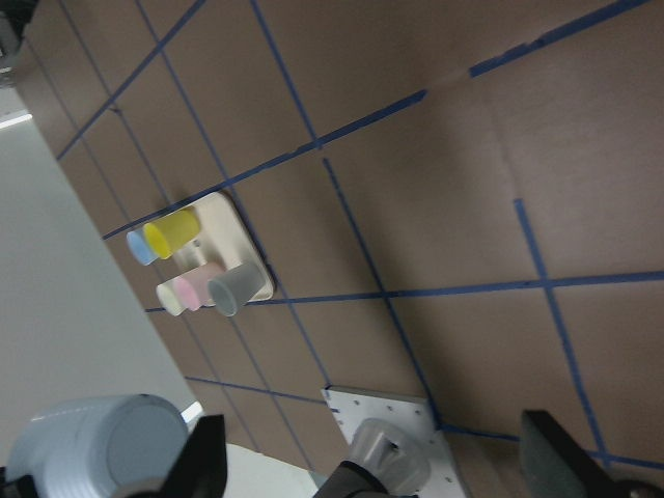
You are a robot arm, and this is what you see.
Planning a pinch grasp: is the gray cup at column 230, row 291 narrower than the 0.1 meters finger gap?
yes
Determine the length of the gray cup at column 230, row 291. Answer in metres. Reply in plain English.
Around 0.099 meters, longest side.
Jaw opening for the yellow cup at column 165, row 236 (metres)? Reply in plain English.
Best guess: 0.064 meters.
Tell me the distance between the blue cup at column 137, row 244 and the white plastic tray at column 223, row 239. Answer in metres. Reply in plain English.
Around 0.197 meters.
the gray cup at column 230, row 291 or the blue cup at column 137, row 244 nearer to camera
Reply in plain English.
The gray cup is in front.
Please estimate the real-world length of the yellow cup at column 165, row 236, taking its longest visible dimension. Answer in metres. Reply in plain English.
I'd say 0.105 meters.
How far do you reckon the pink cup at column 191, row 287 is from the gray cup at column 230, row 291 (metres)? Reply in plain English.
Around 0.131 meters.
